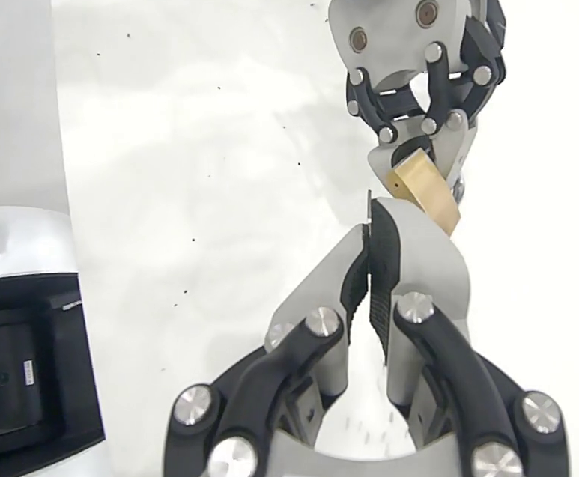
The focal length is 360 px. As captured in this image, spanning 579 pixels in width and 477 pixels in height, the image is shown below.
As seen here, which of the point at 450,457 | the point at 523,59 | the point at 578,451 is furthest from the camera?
the point at 523,59

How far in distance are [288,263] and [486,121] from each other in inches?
9.24

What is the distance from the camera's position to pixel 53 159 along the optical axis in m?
1.10

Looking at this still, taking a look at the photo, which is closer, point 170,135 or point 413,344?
point 413,344

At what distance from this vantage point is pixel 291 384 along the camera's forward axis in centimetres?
7.8

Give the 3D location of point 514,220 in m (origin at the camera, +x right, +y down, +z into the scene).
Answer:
(0.207, -0.016, 0.294)

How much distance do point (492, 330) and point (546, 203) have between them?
133 mm

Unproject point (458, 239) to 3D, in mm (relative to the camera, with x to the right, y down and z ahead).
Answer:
(149, 1, 293)

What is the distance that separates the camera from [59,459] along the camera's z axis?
660 millimetres

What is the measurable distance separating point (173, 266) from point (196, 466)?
25.0 cm

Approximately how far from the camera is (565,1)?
0.34m

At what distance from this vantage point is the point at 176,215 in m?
0.32

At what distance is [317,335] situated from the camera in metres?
0.08

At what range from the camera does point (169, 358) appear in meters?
0.29

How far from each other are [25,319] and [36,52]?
2.906 ft

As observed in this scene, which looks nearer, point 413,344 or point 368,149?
point 413,344

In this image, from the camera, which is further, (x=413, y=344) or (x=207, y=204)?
(x=207, y=204)

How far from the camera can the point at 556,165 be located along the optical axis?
11.89 inches

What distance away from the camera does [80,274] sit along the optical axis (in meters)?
0.31

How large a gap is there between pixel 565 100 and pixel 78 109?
47.9cm

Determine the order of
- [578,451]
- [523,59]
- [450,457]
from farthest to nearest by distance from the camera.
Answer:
[523,59]
[578,451]
[450,457]

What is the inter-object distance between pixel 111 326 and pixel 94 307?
0.02m

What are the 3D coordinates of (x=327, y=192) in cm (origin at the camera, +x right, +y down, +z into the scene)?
(3.6, -4.0, 31.1)
